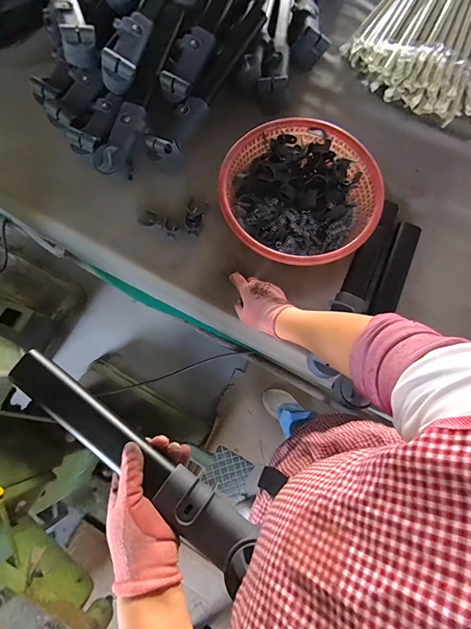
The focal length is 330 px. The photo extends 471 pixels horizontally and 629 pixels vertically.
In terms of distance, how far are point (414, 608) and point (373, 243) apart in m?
0.617

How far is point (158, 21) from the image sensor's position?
2.335 ft

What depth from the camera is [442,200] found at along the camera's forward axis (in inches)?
27.71

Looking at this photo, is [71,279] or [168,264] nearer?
[168,264]

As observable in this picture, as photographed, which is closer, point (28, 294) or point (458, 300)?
point (458, 300)

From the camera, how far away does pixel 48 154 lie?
717mm

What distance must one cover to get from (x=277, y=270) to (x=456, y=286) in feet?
1.186

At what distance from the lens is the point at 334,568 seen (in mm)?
206

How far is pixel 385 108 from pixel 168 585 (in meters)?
0.964

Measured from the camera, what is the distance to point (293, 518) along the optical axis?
0.257m

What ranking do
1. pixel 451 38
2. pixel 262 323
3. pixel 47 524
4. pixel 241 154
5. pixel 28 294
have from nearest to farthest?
pixel 262 323 < pixel 241 154 < pixel 451 38 < pixel 47 524 < pixel 28 294

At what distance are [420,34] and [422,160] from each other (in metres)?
0.283

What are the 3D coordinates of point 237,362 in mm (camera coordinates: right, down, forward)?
(10, 201, 1377)

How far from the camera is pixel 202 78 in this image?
2.417 feet

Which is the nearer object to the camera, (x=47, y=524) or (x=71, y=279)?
(x=47, y=524)

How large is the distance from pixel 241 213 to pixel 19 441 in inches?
27.48

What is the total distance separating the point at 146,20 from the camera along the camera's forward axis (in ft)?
2.310

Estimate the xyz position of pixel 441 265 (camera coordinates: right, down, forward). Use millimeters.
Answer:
(424, -102, 676)

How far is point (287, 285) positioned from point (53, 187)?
552mm

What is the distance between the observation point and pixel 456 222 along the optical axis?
695 millimetres

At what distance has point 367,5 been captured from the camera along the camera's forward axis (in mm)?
835

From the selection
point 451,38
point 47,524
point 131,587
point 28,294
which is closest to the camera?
point 131,587

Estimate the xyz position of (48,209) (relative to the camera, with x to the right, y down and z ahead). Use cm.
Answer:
(-40.6, -22.8, 71.3)
